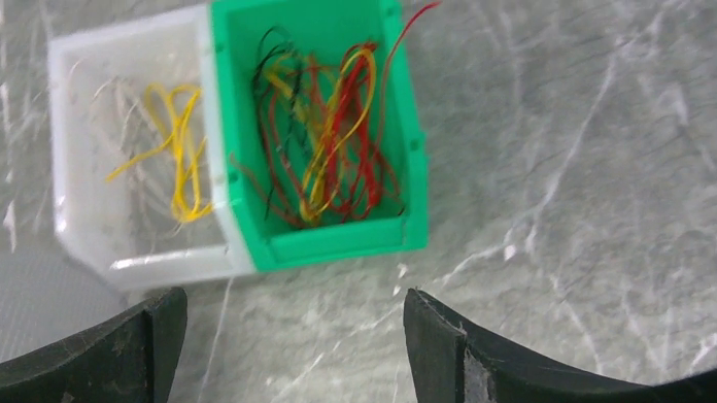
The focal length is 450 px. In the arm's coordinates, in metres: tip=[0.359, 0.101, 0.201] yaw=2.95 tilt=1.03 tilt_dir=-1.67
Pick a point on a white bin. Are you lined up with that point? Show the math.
White bin: pixel (149, 51)
Spot straight below the gripper: (345, 308)
Gap right in the image ≈ -0.135 m
Gap up in the image ≈ 0.187 m
Image right, in the arm's axes = (cos(yaw), sin(yaw)) = (cos(2.95), sin(2.95)) = (-0.982, 0.190)
Image up, in the arm's axes = (-sin(yaw), cos(yaw)) = (-0.190, -0.982)
Move = gap right · image right + gap up · image up = -0.135 · (-0.982, 0.190) + 0.187 · (-0.190, -0.982) = (0.097, -0.209) m
Goal = tip + move = (0.359, 0.101) + (0.097, -0.209) = (0.456, -0.108) m
Length of the move = √(0.097² + (-0.209)²) = 0.230 m
Lined up (within 0.02 m)? 0.230 ≥ 0.02, so no
